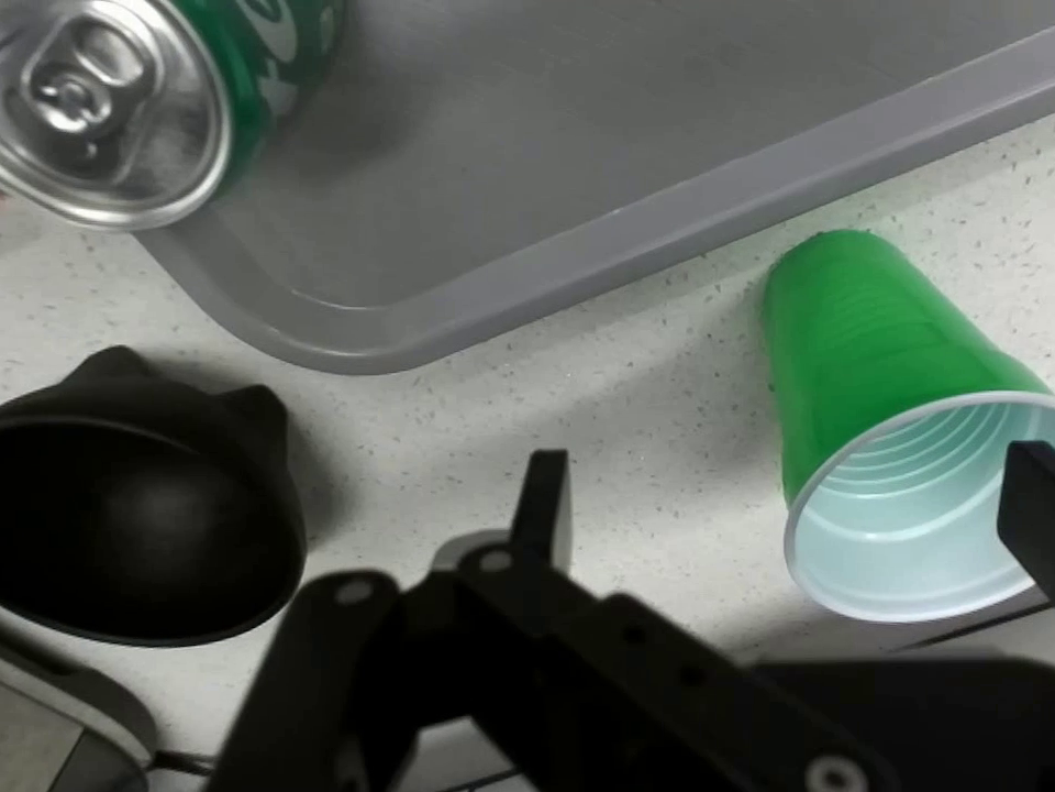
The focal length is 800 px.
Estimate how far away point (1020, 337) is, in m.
0.335
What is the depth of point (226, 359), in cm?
31.3
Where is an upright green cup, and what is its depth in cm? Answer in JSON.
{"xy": [859, 329], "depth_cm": 24.0}
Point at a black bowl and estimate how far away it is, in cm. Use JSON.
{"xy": [111, 517], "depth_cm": 32.6}
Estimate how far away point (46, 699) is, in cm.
39.6
